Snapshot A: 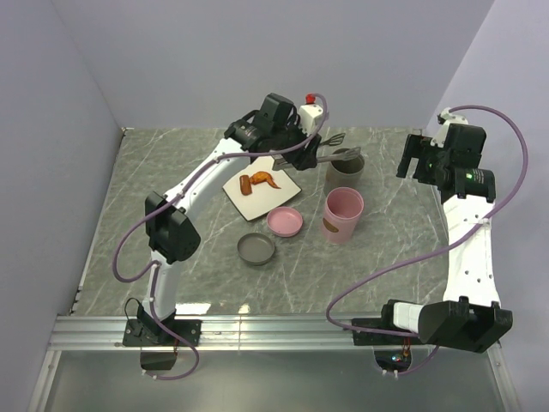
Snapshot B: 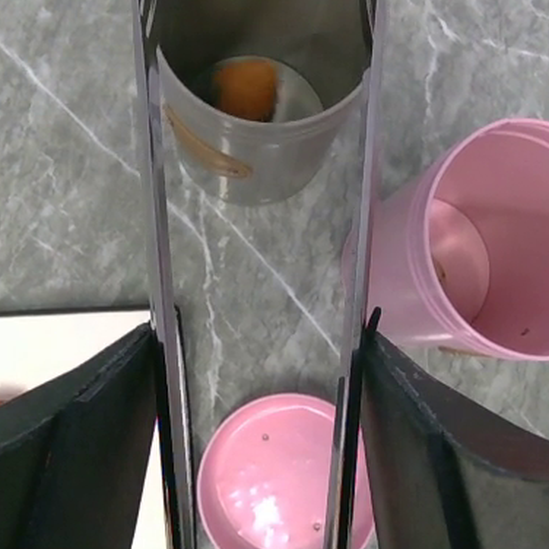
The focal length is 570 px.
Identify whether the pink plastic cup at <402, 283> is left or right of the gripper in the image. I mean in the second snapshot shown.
Going by the photo, right.
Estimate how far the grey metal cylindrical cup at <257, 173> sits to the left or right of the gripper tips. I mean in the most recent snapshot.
0.010 m to the left, roughly.
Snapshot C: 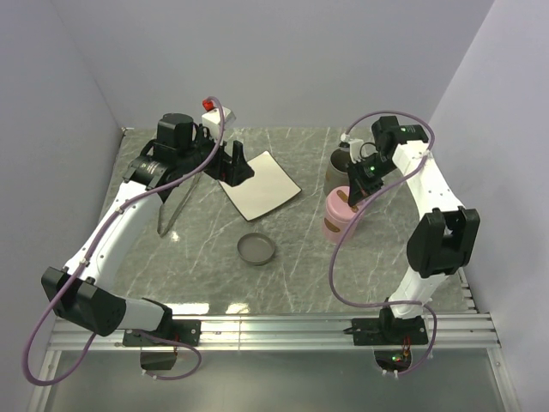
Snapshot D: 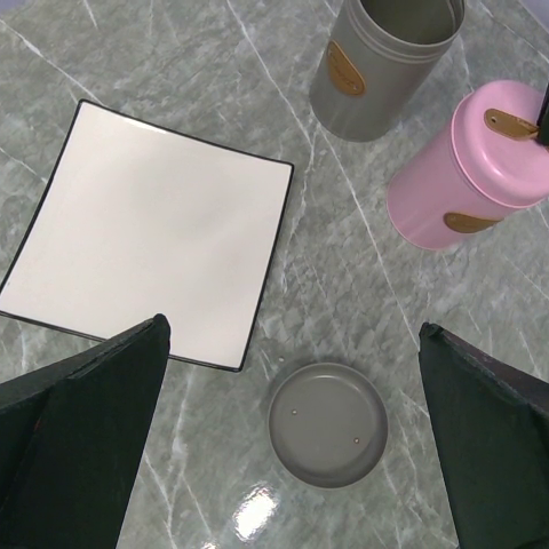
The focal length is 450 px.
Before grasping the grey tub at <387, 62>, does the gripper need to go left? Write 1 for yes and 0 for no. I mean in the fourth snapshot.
0
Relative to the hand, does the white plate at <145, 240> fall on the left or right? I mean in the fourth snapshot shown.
Easy: left.
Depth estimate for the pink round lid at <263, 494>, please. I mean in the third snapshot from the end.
Looks like 0.365 m.
